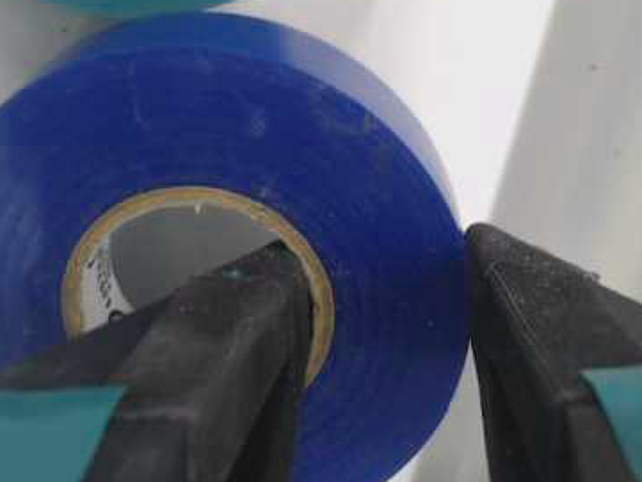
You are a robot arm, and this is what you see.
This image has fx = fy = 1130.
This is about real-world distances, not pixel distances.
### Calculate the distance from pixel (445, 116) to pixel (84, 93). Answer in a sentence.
The direct distance between pixel (445, 116) and pixel (84, 93) works out to 2.6 inches.

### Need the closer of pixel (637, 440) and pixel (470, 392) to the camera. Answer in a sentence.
When pixel (637, 440) and pixel (470, 392) are compared by distance to the camera, the closer is pixel (637, 440).

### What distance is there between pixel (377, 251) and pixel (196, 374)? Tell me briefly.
From pixel (377, 251) to pixel (196, 374) it is 2.0 inches.

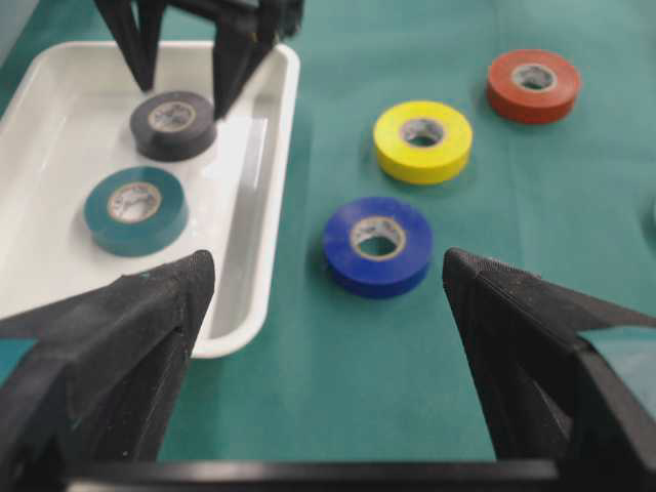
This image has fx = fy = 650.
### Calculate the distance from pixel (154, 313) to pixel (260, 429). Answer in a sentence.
The direct distance between pixel (154, 313) and pixel (260, 429) works out to 10.9 inches.

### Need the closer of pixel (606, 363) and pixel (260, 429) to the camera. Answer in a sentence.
When pixel (606, 363) and pixel (260, 429) are compared by distance to the camera, the closer is pixel (606, 363).

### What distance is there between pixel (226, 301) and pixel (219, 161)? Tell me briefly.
From pixel (226, 301) to pixel (219, 161) it is 5.3 inches.

